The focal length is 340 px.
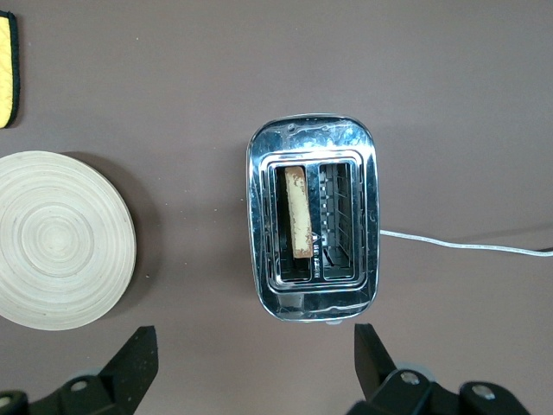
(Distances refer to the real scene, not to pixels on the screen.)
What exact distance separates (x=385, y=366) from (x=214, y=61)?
544mm

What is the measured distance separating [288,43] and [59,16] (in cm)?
37.9

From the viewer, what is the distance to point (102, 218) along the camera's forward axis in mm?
564

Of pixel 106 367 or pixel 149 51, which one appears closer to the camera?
pixel 106 367

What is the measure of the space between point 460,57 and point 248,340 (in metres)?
0.60

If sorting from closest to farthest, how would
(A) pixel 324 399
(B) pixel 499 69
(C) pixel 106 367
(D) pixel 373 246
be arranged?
(C) pixel 106 367, (D) pixel 373 246, (B) pixel 499 69, (A) pixel 324 399

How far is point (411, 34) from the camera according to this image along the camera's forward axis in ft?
1.77

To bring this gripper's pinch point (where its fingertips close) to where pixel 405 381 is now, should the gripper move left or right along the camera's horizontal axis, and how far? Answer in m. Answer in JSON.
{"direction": "right", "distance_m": 0.050}

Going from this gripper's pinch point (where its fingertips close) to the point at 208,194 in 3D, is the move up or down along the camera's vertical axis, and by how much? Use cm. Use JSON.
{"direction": "up", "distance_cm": 8.5}

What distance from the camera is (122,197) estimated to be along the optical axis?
58.2 centimetres

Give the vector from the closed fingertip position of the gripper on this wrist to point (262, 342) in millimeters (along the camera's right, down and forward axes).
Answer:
(-19, 185, 446)

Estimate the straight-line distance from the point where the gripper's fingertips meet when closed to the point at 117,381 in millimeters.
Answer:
66

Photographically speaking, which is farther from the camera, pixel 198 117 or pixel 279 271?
pixel 198 117

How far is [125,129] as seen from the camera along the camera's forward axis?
0.57m

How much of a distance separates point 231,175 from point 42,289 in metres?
0.39

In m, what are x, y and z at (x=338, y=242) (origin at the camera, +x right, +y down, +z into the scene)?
(0.083, 0.047, 0.467)

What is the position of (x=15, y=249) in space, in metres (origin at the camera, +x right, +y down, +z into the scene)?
(-0.462, 0.071, 0.583)

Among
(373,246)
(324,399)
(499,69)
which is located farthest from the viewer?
(324,399)

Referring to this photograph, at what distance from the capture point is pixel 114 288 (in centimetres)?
57.0

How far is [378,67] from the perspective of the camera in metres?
0.55

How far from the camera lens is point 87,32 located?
0.55 meters

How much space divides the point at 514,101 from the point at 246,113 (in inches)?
17.54

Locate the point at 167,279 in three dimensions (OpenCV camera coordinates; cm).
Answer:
(-20.0, 12.7, 59.9)

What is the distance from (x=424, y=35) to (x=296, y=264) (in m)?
0.43

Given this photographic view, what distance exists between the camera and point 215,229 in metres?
0.58

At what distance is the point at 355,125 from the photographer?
37.9 cm

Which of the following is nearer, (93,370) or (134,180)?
(134,180)
